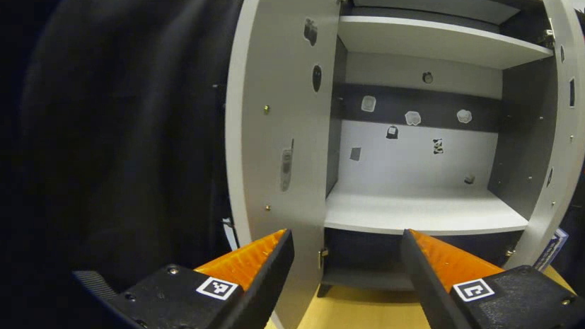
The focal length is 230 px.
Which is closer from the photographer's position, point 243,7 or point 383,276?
point 243,7

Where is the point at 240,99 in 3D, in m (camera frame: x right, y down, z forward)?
(-0.038, -0.050, 0.150)

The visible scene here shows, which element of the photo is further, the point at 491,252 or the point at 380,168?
the point at 380,168

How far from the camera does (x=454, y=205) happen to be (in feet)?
1.441

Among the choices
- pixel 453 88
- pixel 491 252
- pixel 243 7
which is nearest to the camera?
pixel 243 7

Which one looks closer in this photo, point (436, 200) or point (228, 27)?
point (436, 200)

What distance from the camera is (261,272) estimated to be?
0.103 metres

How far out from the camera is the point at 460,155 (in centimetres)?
53.5

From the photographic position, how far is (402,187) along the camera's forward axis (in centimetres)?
61.4

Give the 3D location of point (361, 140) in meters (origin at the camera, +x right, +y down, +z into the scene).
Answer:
(0.205, -0.081, 0.653)

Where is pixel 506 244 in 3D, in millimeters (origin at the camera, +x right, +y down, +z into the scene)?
(484, 256, 331)

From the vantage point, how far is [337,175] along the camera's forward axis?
2.276ft

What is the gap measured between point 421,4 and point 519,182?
2.084 ft

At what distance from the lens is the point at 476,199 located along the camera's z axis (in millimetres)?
448

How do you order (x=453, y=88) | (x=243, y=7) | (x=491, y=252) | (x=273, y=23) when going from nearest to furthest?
(x=243, y=7) < (x=273, y=23) < (x=491, y=252) < (x=453, y=88)

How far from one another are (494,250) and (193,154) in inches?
35.99

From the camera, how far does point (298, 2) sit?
18.3cm

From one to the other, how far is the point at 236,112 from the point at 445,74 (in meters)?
0.632

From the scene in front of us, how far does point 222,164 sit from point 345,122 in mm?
461

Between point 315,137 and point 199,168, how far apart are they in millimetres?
505

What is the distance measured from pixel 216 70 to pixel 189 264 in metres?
0.753

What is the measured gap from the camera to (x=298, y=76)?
234 millimetres

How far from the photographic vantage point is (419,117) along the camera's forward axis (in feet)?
1.844
